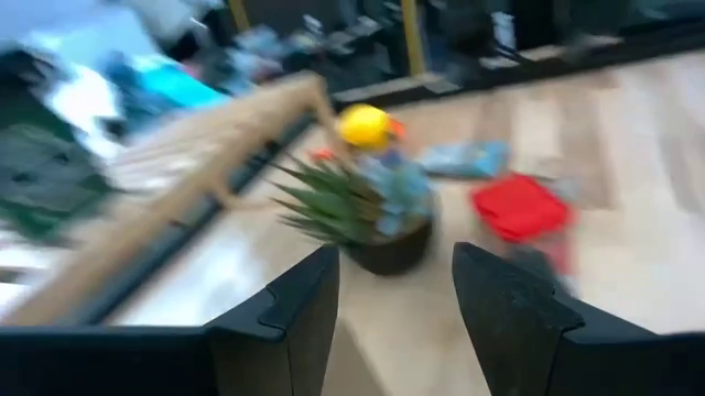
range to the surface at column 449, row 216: 39 cm
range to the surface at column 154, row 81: 131 cm
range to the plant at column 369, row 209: 29 cm
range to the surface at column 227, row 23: 362 cm
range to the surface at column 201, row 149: 31 cm
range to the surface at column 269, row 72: 231 cm
